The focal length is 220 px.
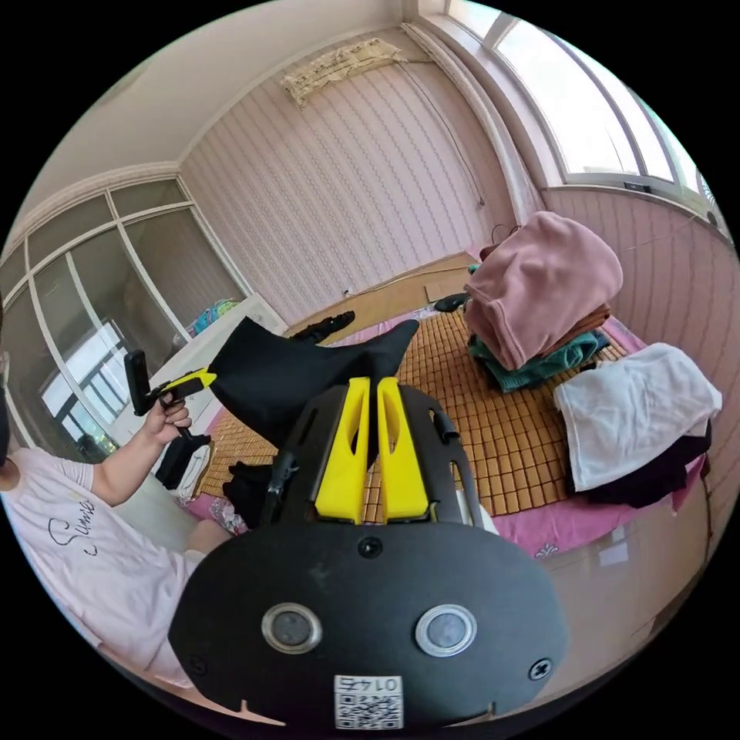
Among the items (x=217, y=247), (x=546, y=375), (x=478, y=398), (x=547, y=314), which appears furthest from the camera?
(x=217, y=247)

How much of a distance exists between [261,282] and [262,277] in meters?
0.065

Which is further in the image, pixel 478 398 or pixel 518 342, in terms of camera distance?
pixel 478 398

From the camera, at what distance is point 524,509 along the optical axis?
29.4 centimetres

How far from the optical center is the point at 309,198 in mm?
1468

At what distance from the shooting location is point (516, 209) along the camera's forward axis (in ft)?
3.827

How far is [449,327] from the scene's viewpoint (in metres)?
0.846

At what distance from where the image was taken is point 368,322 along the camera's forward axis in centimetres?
130.1

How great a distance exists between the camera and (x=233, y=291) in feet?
6.780

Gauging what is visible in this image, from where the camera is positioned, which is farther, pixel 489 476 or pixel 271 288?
pixel 271 288

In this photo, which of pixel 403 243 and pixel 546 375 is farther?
pixel 403 243

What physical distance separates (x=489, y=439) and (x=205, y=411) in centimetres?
177.4

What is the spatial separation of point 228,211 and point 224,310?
1050mm

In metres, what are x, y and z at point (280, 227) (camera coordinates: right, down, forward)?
(-0.865, -1.427, 1.660)

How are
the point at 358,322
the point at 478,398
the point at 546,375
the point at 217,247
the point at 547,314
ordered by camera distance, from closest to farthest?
1. the point at 547,314
2. the point at 546,375
3. the point at 478,398
4. the point at 358,322
5. the point at 217,247

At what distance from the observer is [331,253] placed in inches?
71.68

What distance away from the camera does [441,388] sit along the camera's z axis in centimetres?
62.8

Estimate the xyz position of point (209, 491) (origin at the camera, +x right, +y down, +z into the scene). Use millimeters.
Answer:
(-763, 534, 764)

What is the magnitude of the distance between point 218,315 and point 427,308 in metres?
1.936

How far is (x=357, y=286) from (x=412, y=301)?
97.6 cm

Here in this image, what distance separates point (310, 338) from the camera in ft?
4.700

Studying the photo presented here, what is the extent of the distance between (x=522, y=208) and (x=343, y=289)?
1801 millimetres

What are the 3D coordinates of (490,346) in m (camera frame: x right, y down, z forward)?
(0.267, -0.070, 0.436)
